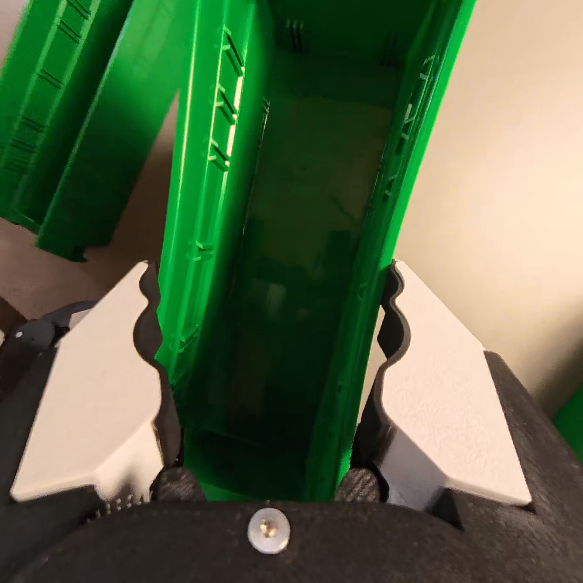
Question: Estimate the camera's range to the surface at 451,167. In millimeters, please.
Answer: 324

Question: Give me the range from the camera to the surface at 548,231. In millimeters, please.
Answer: 313

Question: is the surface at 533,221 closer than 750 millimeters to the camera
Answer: Yes.

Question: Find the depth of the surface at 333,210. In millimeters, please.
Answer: 213

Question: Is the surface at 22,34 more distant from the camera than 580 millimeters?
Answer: No.

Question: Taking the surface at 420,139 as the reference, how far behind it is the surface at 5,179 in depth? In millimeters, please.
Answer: 206

